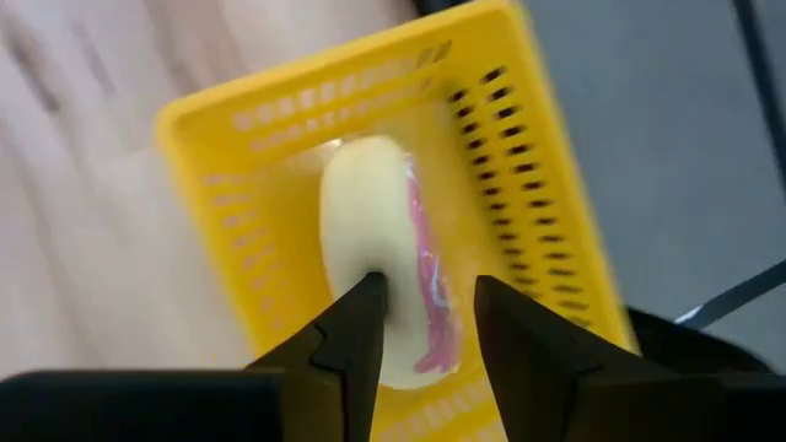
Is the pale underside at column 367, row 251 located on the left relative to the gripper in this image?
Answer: Yes
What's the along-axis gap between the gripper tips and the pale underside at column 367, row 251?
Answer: 0.7 centimeters
